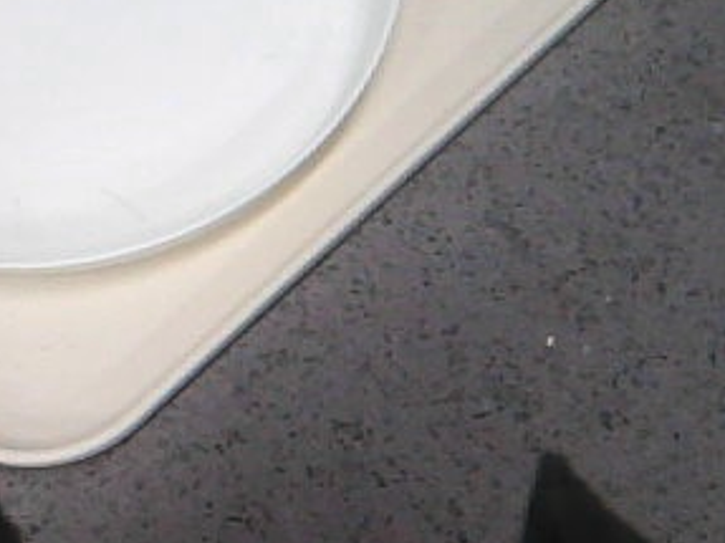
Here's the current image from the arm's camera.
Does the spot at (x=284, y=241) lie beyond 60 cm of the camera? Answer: No.
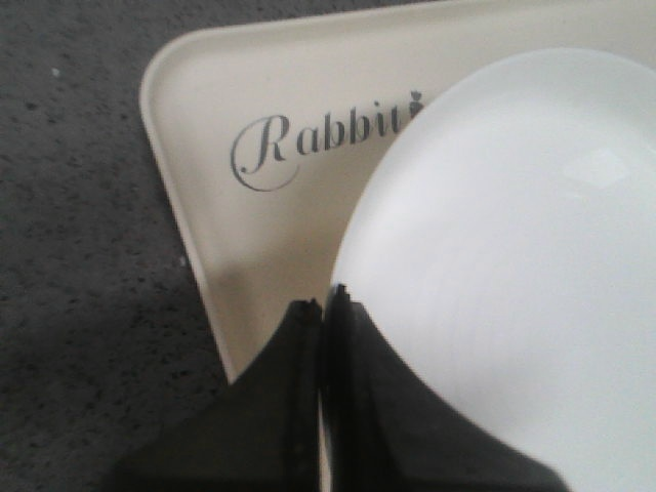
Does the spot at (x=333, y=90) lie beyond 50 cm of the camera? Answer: No.
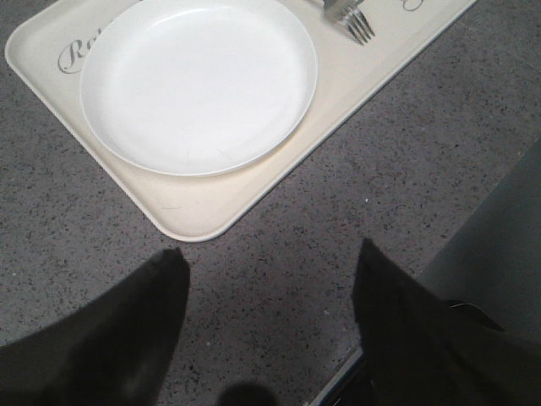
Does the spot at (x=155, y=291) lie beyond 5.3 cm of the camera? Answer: Yes.
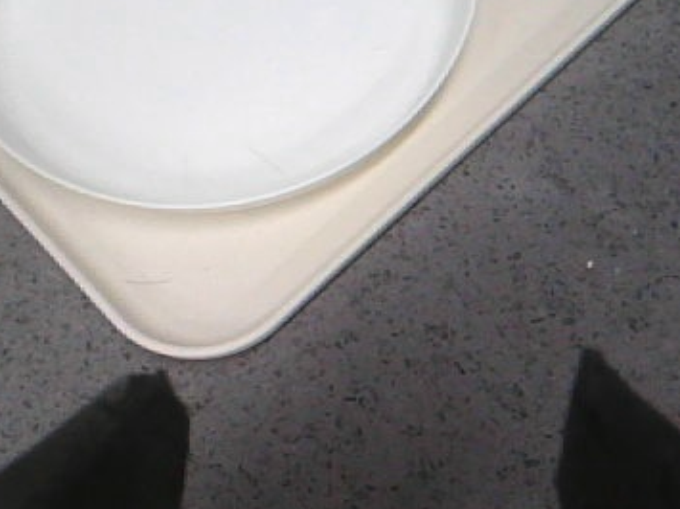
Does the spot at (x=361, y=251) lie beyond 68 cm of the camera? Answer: No.
